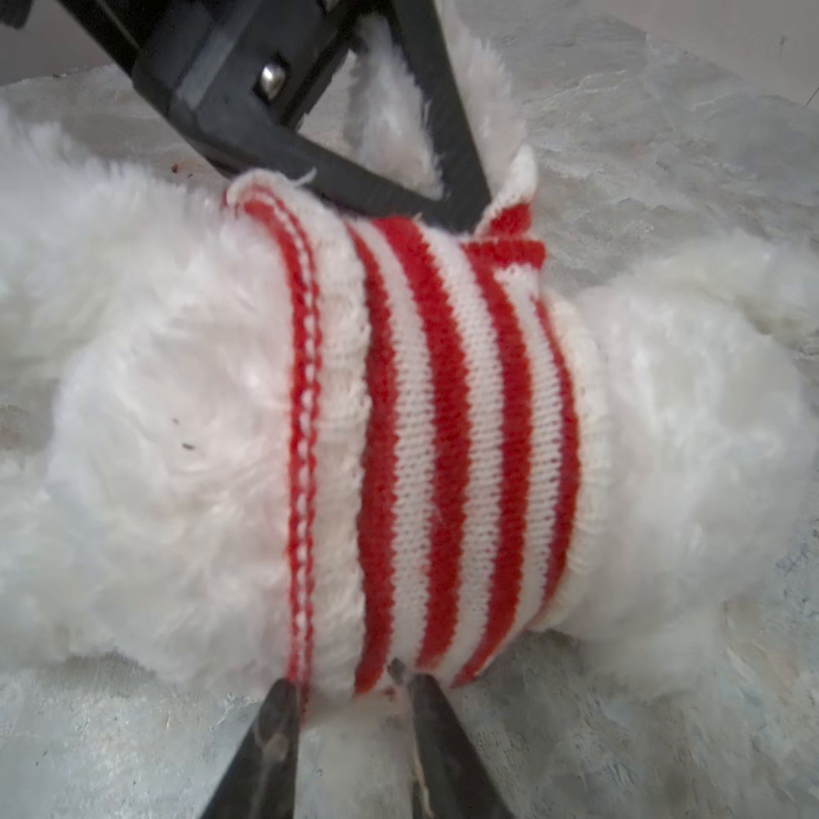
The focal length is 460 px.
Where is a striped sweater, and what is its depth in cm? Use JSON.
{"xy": [448, 448], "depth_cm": 8.8}
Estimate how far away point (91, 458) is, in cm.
8.3
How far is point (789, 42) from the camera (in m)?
0.436
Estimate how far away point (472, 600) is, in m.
0.098
